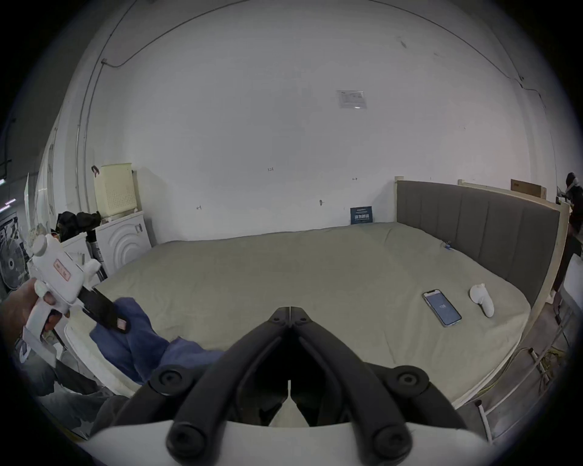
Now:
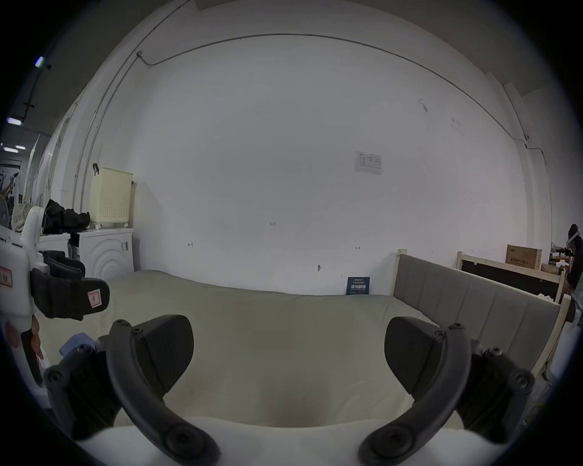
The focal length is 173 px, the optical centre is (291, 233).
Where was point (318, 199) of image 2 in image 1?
[309, 138]
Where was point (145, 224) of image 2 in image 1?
[153, 203]
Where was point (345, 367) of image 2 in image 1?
[351, 276]
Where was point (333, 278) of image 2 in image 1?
[336, 211]
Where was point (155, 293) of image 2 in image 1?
[175, 256]
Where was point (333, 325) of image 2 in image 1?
[338, 247]
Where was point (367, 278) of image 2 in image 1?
[369, 208]
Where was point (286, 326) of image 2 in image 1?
[295, 253]
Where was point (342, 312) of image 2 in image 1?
[347, 237]
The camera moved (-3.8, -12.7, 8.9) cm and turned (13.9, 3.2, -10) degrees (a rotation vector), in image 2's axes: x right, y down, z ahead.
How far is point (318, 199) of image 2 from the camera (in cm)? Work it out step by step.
In image 1: (309, 138)
Lens distortion: too large to triangulate
Depth ≈ 116.0 cm
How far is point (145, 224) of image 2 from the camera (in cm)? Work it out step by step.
In image 1: (153, 203)
Lens distortion: too large to triangulate
Depth ≈ 117.5 cm
